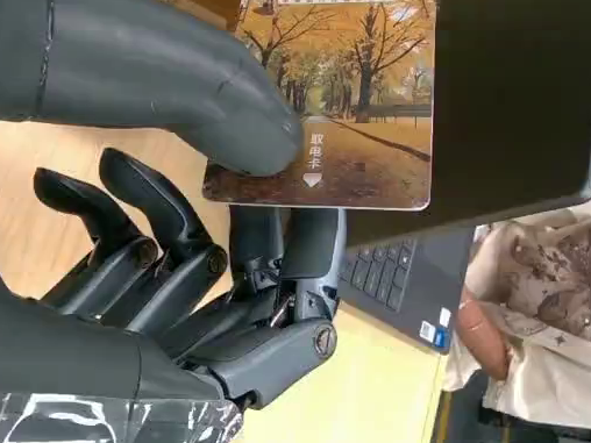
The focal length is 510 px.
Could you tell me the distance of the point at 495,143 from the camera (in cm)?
19.7

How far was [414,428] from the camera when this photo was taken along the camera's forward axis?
0.50 meters

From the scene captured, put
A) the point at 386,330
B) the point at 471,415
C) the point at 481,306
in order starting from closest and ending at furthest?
the point at 386,330 < the point at 481,306 < the point at 471,415

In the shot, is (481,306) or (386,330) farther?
(481,306)

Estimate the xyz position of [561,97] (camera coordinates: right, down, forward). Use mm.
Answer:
(92, -43, 177)

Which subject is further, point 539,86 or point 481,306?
point 481,306

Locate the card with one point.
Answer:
(344, 85)

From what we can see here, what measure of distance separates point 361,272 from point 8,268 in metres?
0.26

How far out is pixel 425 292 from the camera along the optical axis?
1.603ft

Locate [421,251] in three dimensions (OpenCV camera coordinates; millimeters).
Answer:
(121, 29, 485)

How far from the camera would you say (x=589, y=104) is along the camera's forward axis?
0.542ft

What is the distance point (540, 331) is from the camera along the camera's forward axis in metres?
0.79

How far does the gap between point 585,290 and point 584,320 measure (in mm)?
48

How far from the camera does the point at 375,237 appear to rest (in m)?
0.25

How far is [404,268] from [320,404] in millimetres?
144

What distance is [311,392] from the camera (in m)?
0.41

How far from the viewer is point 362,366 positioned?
450mm
